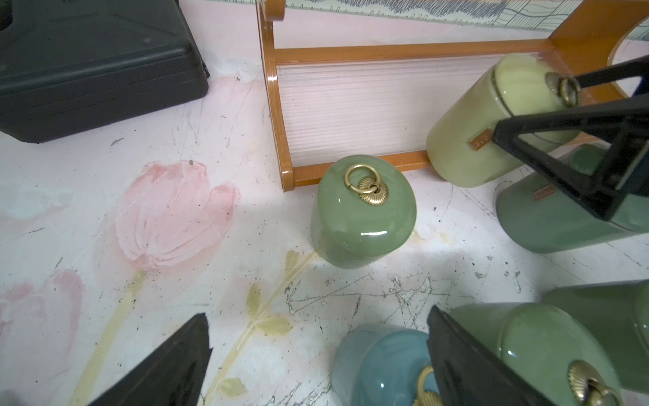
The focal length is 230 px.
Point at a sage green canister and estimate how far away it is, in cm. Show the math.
Position in the image: (361, 222)
Opposite edges: (315, 202), (414, 225)
Apparent span = √((414 − 315)² + (225 − 202)²) = 102 px
Actual span ≈ 7.1 cm
Distance = focal length × actual span / apparent span = 230 × 7.1 / 102 = 16.0 cm
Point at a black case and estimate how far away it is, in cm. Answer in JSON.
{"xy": [100, 62], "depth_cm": 20.6}
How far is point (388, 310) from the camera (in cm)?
21.1
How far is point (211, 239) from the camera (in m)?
0.217
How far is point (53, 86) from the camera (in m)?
0.198
